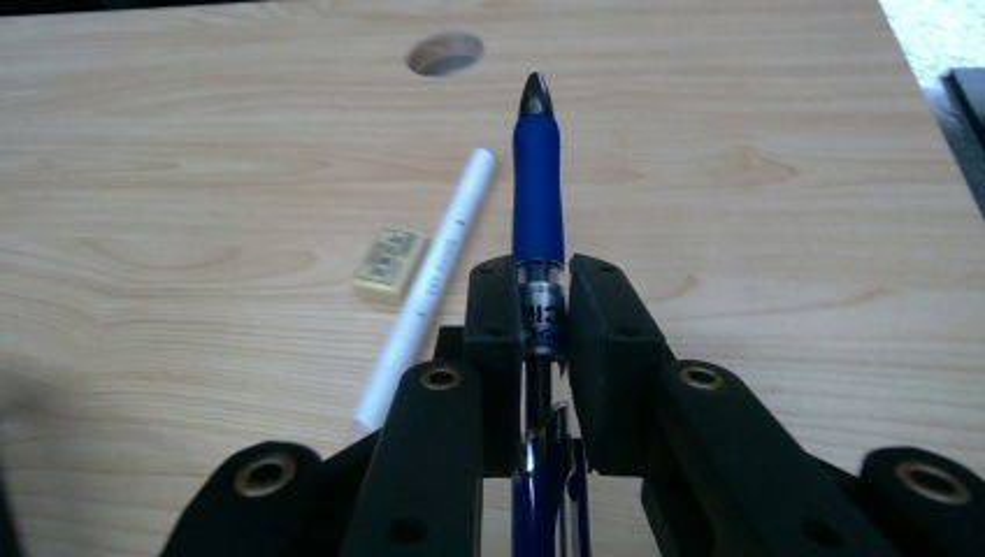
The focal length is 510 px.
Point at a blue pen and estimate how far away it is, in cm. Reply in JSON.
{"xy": [549, 479], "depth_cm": 9.0}
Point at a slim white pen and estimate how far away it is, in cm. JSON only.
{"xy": [412, 328], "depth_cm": 19.2}
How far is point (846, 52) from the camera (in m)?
0.264
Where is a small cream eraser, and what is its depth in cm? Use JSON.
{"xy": [389, 265], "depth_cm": 20.9}
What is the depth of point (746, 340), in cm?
18.1
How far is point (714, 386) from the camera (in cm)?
7.1
